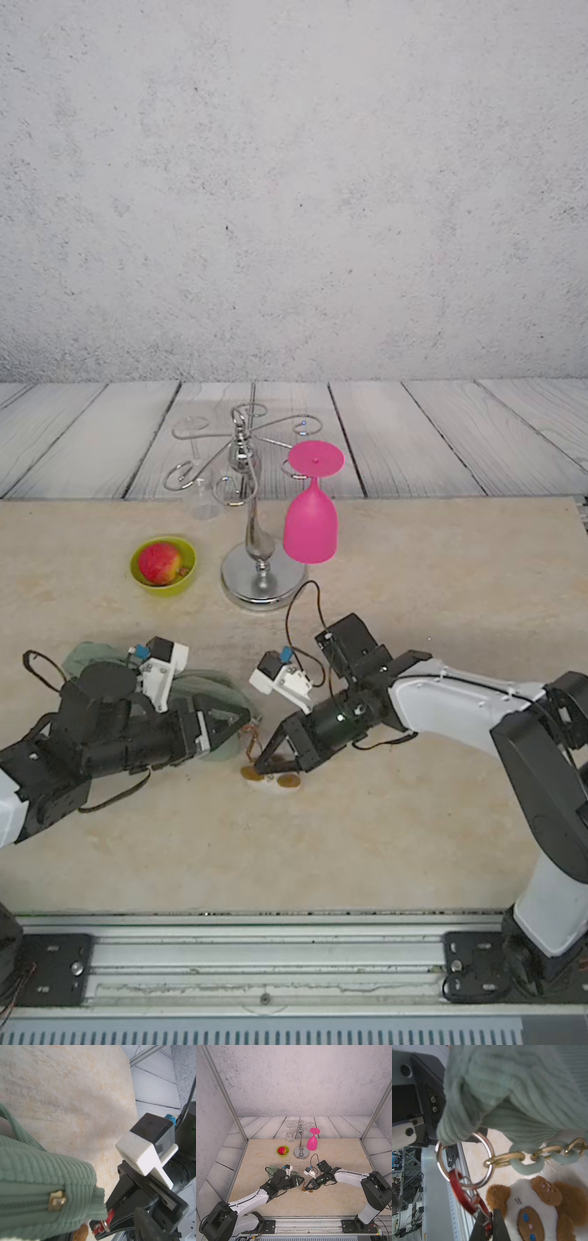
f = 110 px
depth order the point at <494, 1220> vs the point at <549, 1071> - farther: The point at <494, 1220>.
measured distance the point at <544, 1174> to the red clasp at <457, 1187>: 11.7 cm.
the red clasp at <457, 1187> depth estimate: 6.4 cm.
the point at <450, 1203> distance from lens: 35.1 cm.
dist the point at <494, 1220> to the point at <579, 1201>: 8.0 cm.
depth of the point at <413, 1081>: 8.7 cm.
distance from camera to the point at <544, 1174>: 14.0 cm.
